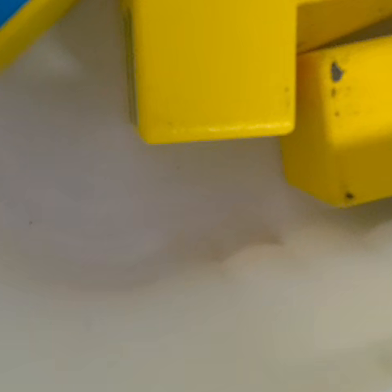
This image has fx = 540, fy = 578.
> depth from camera for pixel [208, 9]
(a) 2.2cm
(b) 9.5cm
(c) 4.6cm
(d) 1.1cm
(b) 9.5cm
> distance from camera to pixel [233, 87]?
(a) 9.9cm
(b) 5.5cm
(a) 9.9cm
> Say whether pixel [69, 235] is located less than 8cm from the camera that shot this.
(a) Yes
(b) No
(b) No
> Is pixel [160, 204] nearer to the camera than pixel [49, 368], or the other way round?
(a) pixel [49, 368]
(b) pixel [160, 204]
(a) pixel [49, 368]
> What's the range from the camera to pixel [41, 117]?
(a) 11.9cm
(b) 7.2cm
(c) 19.7cm
(a) 11.9cm
> What's the camera's distance to pixel [230, 308]?
(a) 10.3cm
(b) 20.8cm
(a) 10.3cm
> Please compute the straight-line distance between pixel [208, 9] and pixel [233, 87].
1.3cm.
